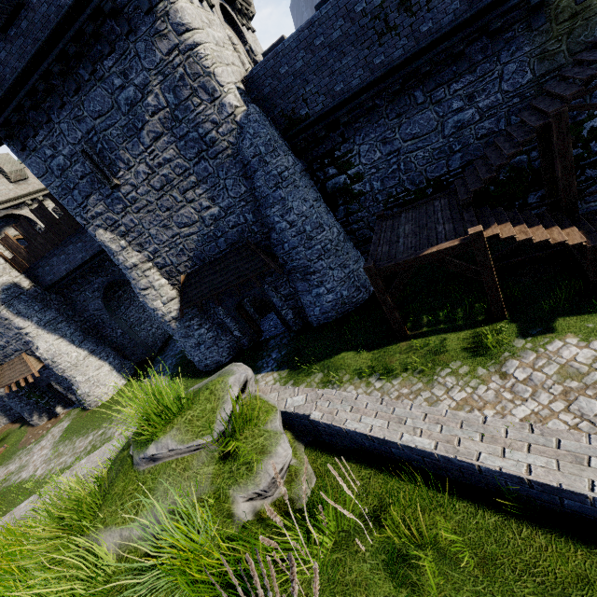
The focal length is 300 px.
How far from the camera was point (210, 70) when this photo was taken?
10141mm

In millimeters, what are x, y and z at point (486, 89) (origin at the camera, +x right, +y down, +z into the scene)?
(6277, -6994, 9969)

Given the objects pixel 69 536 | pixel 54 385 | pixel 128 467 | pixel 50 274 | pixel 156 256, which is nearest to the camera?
pixel 69 536

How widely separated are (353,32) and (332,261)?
7.72 metres

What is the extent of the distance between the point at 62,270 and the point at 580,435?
25.2 meters

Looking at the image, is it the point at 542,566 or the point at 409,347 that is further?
the point at 409,347

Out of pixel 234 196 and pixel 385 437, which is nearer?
pixel 385 437

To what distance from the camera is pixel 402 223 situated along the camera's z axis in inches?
427

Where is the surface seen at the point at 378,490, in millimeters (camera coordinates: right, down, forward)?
(866, 2081, 3240)

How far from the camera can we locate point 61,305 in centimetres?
2173

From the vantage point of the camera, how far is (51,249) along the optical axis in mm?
18672

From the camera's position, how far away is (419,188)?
1248cm

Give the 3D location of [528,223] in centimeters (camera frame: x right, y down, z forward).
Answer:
(648, -212, 841)

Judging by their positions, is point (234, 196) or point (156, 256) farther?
point (156, 256)

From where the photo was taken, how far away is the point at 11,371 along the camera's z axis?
71.0 ft

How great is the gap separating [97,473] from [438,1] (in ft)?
48.3

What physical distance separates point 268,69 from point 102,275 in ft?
55.1

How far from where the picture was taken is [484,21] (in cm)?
876

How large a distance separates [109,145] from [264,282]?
8413 millimetres

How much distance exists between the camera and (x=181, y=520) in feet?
11.3

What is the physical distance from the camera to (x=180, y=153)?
1180cm

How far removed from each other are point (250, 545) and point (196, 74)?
12855mm

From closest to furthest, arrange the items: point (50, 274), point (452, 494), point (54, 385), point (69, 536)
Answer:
point (452, 494), point (69, 536), point (50, 274), point (54, 385)
